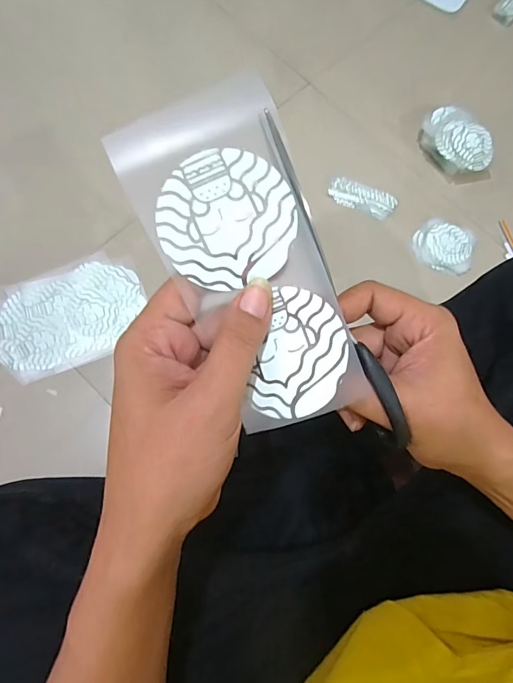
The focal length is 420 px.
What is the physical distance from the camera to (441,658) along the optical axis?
315 mm

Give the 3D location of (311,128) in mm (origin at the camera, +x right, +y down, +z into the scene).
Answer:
(93, -356, 688)

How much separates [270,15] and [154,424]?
857 mm

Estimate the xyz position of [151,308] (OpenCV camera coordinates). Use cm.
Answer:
(-5.2, -1.7, 21.0)

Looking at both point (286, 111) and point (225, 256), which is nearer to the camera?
point (225, 256)

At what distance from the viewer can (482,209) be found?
68.0 centimetres

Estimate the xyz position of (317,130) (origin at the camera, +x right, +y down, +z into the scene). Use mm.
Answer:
(103, -355, 689)

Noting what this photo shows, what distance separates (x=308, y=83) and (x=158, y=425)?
0.730 meters

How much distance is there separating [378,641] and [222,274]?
0.303 metres

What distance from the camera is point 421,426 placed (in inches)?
9.32

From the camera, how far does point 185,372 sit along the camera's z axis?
0.207 metres

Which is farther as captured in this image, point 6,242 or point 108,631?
point 6,242

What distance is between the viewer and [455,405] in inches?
9.30

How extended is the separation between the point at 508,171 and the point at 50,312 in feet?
2.533

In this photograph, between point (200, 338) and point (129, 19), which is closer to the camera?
point (200, 338)

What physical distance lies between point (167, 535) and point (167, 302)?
110 mm

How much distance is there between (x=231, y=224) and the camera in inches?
8.22

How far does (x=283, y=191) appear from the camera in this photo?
206 millimetres

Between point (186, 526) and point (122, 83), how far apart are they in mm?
783

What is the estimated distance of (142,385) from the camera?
198 mm

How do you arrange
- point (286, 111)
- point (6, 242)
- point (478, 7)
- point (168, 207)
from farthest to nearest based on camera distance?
point (478, 7), point (286, 111), point (6, 242), point (168, 207)

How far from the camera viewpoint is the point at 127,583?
7.83 inches

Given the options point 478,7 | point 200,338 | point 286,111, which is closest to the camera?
point 200,338
